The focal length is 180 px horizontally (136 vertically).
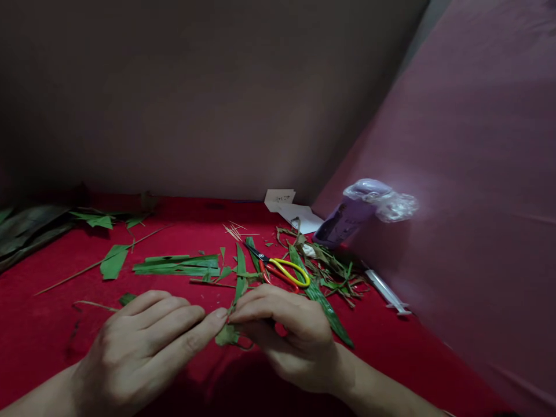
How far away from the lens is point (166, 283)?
26.7 cm

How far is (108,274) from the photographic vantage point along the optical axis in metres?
0.245

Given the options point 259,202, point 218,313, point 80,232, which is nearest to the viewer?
point 218,313

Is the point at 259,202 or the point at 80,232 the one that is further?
the point at 259,202

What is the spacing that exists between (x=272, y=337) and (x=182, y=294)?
0.178 metres

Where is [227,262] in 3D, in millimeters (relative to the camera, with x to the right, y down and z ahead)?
(-99, 143, 344)

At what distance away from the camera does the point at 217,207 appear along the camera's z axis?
0.525 metres

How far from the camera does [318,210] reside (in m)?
0.644

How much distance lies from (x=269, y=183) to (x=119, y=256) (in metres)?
0.494

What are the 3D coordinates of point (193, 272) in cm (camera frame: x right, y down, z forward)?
(-15.0, 15.3, 29.9)

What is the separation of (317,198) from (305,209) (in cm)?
6.1

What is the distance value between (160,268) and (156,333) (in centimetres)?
20.9

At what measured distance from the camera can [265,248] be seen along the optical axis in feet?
1.373

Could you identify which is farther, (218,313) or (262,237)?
(262,237)

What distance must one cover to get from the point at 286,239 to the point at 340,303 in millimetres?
189

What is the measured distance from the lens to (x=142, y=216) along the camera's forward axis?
0.382 m

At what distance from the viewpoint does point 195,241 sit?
369mm

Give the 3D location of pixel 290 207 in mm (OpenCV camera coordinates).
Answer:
(38, -6, 636)

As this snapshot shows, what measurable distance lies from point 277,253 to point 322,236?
128 millimetres

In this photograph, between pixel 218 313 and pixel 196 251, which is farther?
pixel 196 251

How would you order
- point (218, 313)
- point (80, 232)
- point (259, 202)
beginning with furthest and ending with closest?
point (259, 202) > point (80, 232) > point (218, 313)

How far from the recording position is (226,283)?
30.3cm

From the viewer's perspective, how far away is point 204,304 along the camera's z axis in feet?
0.829
